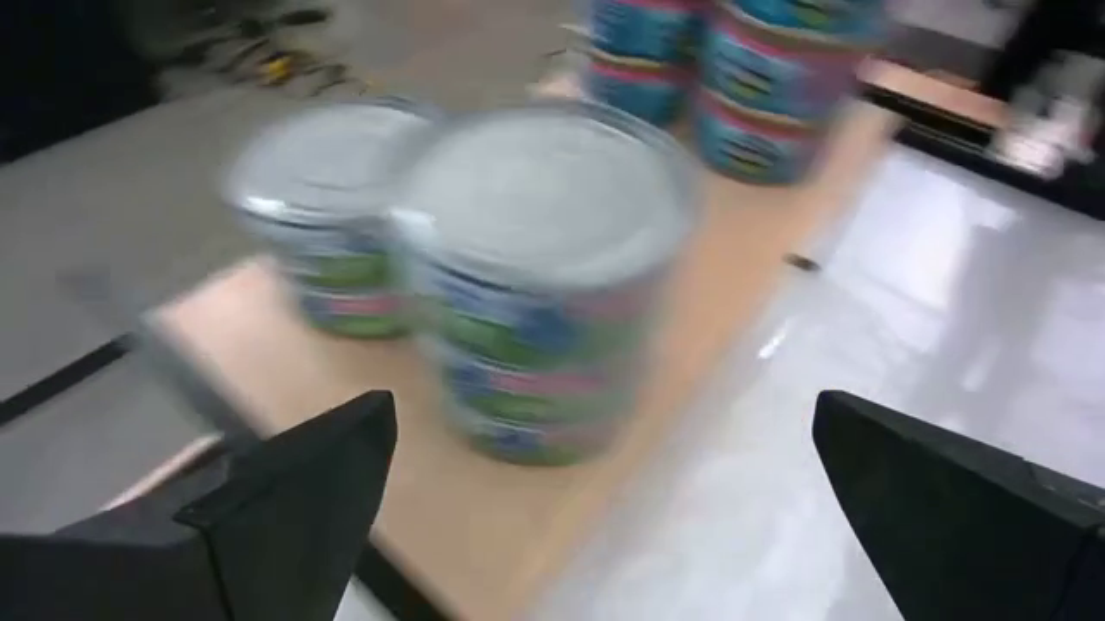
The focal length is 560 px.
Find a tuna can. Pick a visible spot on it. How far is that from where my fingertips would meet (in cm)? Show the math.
Where the fingertips would meet: at (609, 414), depth ≈ 11.0 cm
Tuna can: at (546, 209), depth ≈ 14.4 cm
Forward = object depth − fingertip depth = 14.4 − 11.0 = 3.4 cm
Right of the fingertips ≈ -1.3 cm
Down from the fingertips ≈ -4.7 cm
Distance = √(forward² + right² + down²) = √(3.4² + (-1.3)² + (-4.7)²) = 5.9 cm
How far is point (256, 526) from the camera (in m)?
0.065
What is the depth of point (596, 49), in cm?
31.4
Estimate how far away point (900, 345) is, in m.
0.425
